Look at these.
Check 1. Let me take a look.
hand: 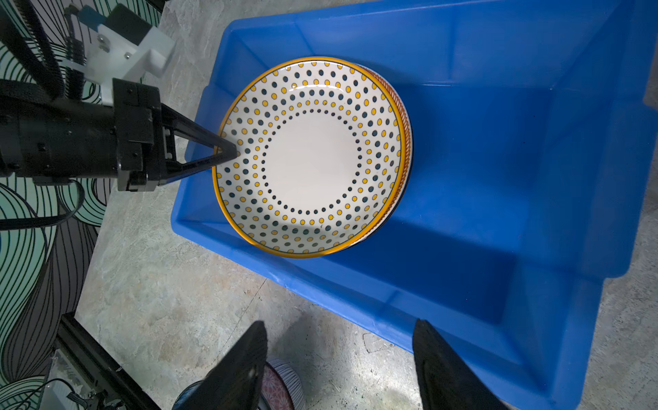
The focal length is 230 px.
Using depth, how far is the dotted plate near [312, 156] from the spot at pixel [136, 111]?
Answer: That's roughly 158 millimetres.
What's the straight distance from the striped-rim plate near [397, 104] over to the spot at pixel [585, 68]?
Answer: approx 133 millimetres
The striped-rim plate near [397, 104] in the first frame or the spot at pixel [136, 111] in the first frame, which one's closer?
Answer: That would be the spot at pixel [136, 111] in the first frame.
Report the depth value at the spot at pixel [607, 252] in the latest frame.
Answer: It's 121 millimetres away.
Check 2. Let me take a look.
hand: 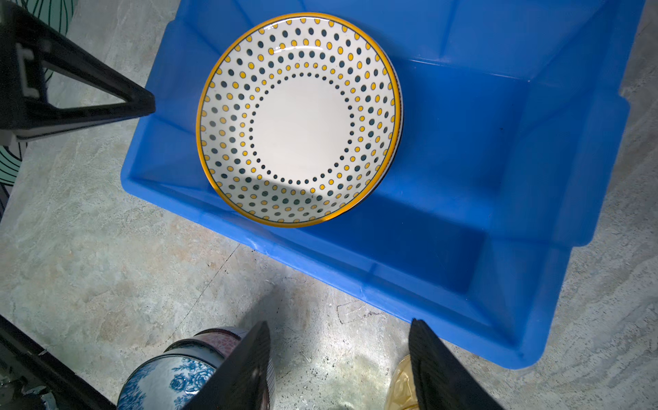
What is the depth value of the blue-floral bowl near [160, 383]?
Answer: Roughly 186 millimetres.
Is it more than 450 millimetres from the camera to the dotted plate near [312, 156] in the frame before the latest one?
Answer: No.
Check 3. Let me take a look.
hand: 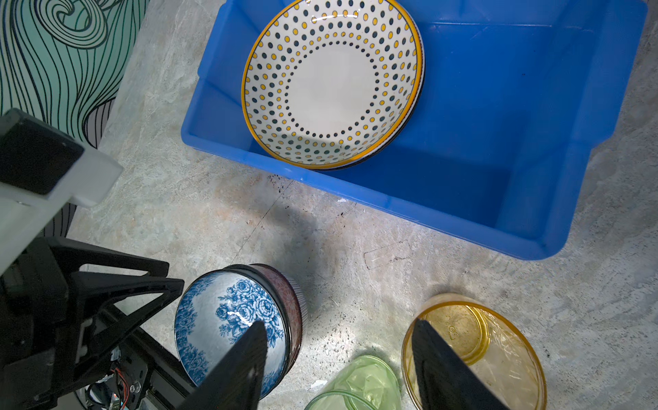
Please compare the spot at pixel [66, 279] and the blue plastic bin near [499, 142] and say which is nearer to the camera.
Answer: The spot at pixel [66, 279] is closer.
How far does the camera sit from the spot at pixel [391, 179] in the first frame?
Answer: Maybe 226 millimetres.
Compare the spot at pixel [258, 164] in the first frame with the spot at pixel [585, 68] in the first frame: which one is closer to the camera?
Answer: Should be the spot at pixel [585, 68] in the first frame.
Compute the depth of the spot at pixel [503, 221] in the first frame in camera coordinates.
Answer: The spot at pixel [503, 221] in the first frame sits about 217 millimetres away.
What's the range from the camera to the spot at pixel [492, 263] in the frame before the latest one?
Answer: Its depth is about 201 millimetres.
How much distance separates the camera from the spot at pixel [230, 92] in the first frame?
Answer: Maybe 289 millimetres.
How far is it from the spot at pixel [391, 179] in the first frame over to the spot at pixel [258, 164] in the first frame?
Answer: Roughly 164 millimetres.
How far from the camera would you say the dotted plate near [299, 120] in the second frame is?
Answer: Looks like 253 millimetres.
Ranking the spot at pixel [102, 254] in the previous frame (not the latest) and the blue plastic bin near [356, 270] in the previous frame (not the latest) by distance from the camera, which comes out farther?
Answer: The farther one is the spot at pixel [102, 254] in the previous frame (not the latest).
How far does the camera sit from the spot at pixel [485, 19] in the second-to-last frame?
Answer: 191 millimetres, roughly.
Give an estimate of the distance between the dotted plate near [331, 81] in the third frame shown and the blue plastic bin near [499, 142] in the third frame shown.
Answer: roughly 195 millimetres
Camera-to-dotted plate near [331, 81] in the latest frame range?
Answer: Maybe 281 millimetres.
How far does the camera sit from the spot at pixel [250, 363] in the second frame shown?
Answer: 75 millimetres from the camera.
